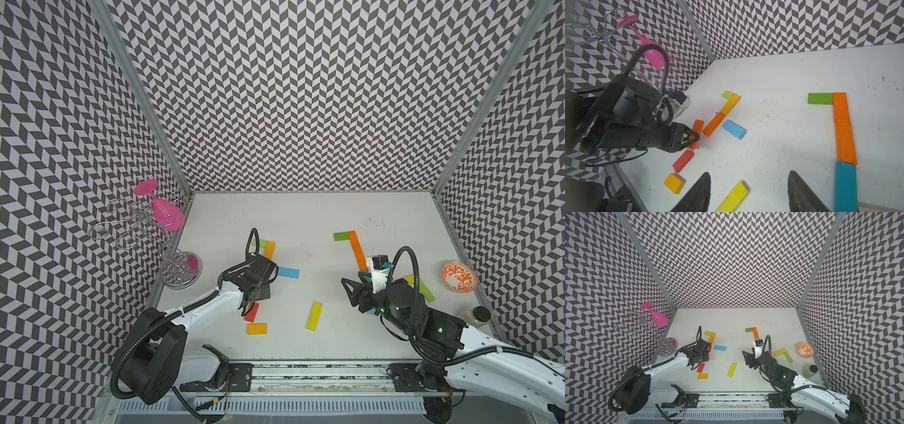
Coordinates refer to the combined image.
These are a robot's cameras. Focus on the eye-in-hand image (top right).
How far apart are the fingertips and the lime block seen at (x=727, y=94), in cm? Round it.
42 cm
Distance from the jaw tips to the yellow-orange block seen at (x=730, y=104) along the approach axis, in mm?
343 mm
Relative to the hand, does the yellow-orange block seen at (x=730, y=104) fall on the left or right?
Left
